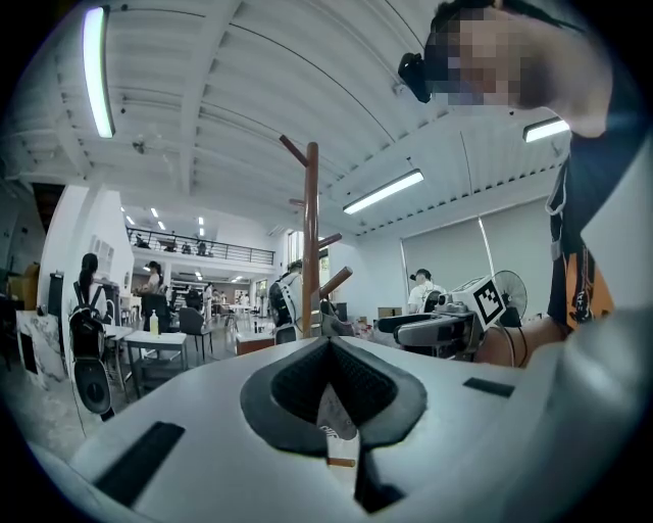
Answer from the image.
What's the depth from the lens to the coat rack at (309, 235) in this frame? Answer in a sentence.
The camera is 0.31 m from the coat rack at (309, 235).
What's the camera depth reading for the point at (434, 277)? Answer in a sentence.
The depth is 2.82 m.
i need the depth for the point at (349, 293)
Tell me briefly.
Estimated at 4.20 m.
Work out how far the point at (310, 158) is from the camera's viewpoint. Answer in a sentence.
Its depth is about 0.36 m.
